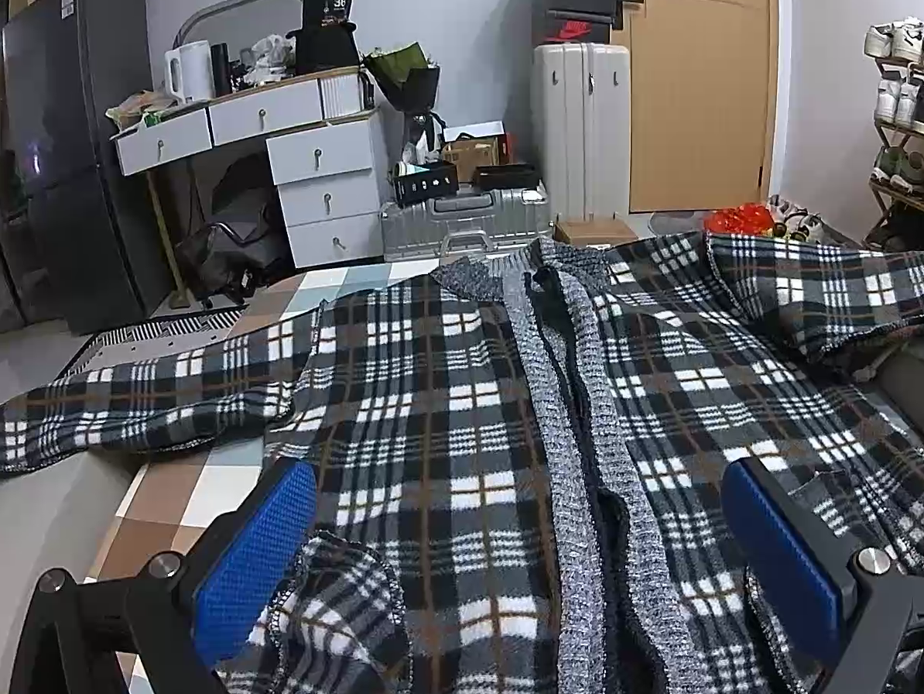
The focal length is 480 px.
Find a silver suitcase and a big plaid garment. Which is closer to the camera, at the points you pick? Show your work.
Silver suitcase: at (498, 218), depth ≈ 123.0 cm
Big plaid garment: at (519, 603), depth ≈ 21.9 cm
Comparison: 21.9 < 123.0
Answer: big plaid garment
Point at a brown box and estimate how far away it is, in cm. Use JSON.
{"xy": [605, 229], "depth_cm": 141.1}
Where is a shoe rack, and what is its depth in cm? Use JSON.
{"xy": [881, 190], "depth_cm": 110.8}
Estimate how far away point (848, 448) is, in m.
0.291
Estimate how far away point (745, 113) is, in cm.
183.2
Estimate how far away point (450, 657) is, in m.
0.192
